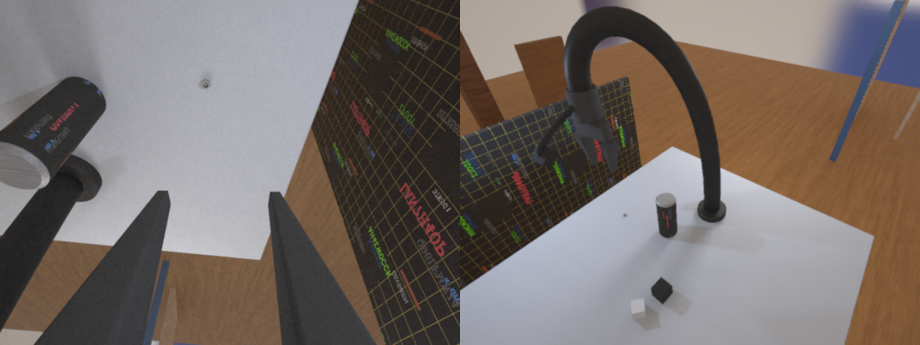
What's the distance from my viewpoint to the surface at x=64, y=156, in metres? 0.241
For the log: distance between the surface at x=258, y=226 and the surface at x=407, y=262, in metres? 0.261
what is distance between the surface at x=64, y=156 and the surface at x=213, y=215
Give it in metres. 0.269
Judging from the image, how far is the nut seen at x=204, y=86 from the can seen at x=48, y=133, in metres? 0.160
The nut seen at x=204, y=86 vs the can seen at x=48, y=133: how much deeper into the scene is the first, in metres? 0.068
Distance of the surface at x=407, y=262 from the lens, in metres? 0.444
